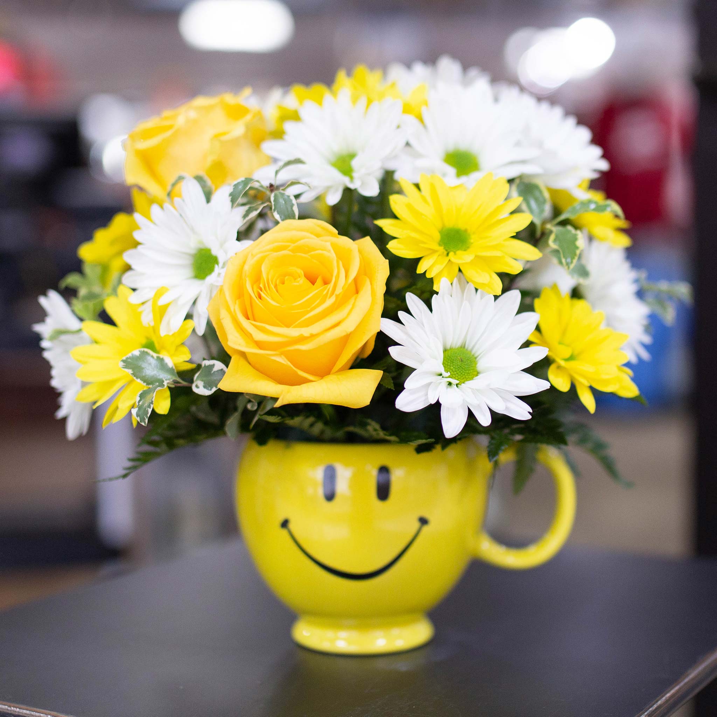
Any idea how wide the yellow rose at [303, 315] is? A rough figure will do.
3 inches
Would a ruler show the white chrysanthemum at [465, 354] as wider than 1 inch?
yep
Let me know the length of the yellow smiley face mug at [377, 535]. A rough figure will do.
5 inches.
